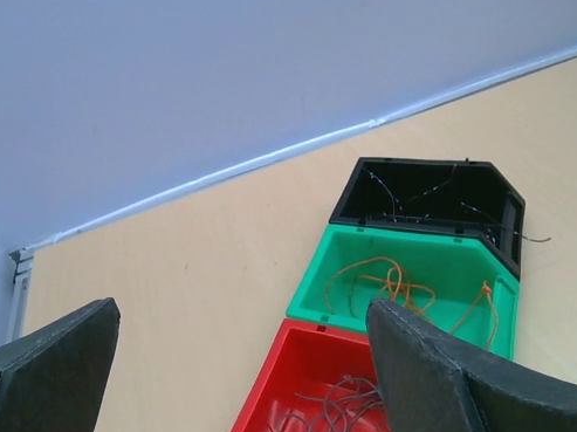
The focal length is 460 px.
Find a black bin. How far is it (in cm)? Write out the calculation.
Pixel: (350, 192)
Endpoints: (351, 174), (521, 226)
Size in the image = √((521 - 351)² + (226 - 174)²) = 178 px
True size ≈ 17.5 cm
Depth = focal length × true size / size in the image = 460 × 17.5 / 178 = 45.2 cm
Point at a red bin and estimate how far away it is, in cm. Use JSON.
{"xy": [259, 398], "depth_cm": 33.5}
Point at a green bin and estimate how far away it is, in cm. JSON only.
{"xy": [317, 280], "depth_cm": 41.5}
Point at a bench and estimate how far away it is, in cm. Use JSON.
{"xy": [174, 320], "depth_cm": 50.8}
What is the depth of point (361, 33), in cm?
64.7
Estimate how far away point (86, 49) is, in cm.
56.8
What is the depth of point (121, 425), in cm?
43.0
